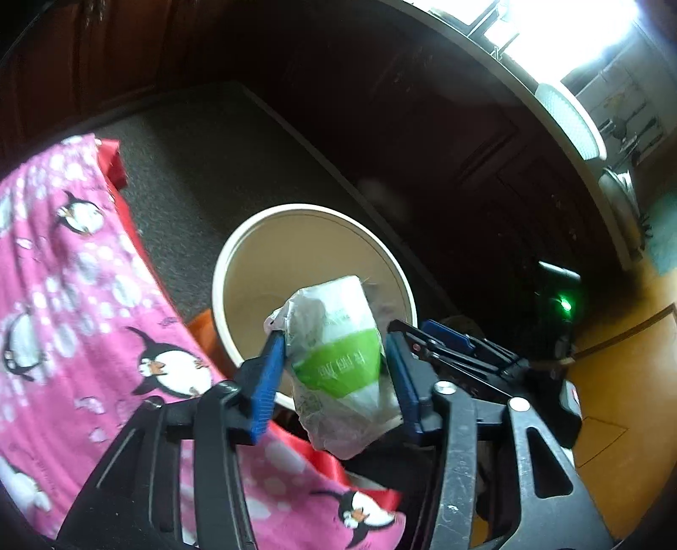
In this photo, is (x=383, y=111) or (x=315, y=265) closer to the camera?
(x=315, y=265)

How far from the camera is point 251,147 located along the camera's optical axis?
0.970 m

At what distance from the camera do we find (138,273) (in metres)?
0.143

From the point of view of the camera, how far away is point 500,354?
0.197 m

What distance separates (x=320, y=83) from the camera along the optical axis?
846 millimetres

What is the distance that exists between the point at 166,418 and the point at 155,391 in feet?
0.247

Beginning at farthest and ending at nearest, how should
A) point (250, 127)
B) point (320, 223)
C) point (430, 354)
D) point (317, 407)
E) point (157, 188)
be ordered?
point (250, 127) > point (157, 188) > point (320, 223) > point (430, 354) > point (317, 407)

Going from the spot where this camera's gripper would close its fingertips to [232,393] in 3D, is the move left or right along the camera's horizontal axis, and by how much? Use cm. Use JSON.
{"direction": "left", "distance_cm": 3.2}

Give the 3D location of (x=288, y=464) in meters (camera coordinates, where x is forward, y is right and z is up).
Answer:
(0.120, -0.026, -0.108)

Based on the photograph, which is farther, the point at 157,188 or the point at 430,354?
the point at 157,188

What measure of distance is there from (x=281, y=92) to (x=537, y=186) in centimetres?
111.4

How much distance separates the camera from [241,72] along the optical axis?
1.014m

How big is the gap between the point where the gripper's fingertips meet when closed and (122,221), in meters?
0.194

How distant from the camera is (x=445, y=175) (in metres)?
0.769

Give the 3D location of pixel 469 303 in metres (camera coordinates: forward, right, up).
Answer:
(0.971, 0.552, -0.108)

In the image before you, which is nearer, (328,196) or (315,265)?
(315,265)

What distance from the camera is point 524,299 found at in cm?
79.3

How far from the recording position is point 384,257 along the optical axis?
1.259 ft

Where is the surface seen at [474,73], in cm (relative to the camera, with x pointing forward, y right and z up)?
(50.5, 41.0, 59.7)

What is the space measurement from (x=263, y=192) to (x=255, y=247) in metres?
0.642

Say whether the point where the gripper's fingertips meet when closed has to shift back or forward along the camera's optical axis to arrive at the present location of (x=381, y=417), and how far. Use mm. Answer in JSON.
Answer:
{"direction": "back", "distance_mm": 35}

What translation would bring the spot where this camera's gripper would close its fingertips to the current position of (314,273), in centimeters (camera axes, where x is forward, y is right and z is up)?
(33.2, -3.6, 4.2)

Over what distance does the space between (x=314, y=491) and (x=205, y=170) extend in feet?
3.295

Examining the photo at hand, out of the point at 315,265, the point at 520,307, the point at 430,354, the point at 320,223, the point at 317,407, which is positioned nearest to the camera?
the point at 317,407

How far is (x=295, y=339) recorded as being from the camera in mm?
110

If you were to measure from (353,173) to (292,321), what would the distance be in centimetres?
100.7

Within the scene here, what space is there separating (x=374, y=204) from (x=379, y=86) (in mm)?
481
